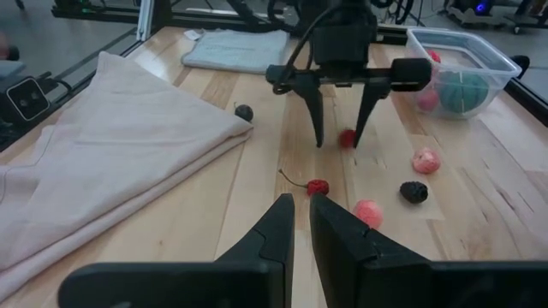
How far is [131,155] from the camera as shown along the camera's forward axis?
31.2 cm

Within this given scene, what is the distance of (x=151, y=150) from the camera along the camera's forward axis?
12.64 inches

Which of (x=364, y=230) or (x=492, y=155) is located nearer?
(x=364, y=230)

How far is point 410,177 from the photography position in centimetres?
31.8

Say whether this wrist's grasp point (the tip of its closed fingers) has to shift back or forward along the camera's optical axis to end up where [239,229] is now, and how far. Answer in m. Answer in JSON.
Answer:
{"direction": "forward", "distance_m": 0.144}

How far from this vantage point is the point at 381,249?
0.063m

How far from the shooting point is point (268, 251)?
0.062 m

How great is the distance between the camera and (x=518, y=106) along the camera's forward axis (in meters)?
0.463

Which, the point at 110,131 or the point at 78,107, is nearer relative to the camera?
the point at 110,131

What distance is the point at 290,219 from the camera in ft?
0.272

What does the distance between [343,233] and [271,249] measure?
0.020 meters

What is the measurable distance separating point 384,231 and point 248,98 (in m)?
0.277

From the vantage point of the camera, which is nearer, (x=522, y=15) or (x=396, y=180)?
(x=396, y=180)

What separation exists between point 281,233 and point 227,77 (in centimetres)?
45.0

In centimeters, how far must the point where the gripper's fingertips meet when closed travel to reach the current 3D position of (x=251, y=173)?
20.4

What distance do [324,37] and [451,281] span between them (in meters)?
0.279

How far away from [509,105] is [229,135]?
1.551 ft

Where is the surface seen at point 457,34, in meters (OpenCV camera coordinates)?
(0.321, -0.214, 0.485)

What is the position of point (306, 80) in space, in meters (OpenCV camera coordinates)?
(0.034, -0.084, 0.310)

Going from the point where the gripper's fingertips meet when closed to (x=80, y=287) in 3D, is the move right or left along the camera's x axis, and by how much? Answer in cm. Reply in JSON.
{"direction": "left", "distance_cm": 3.6}

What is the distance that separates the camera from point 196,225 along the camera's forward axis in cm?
25.4

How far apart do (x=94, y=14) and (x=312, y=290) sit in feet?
2.656

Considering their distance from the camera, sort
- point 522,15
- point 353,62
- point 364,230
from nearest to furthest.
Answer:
point 364,230, point 353,62, point 522,15

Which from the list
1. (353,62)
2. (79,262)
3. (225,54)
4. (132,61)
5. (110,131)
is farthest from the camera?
(225,54)

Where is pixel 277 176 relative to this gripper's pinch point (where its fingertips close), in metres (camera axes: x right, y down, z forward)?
(-0.008, 0.005, 0.198)

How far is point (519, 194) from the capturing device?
30.7 centimetres

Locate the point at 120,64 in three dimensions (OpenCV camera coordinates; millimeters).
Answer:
(-265, -155, 470)
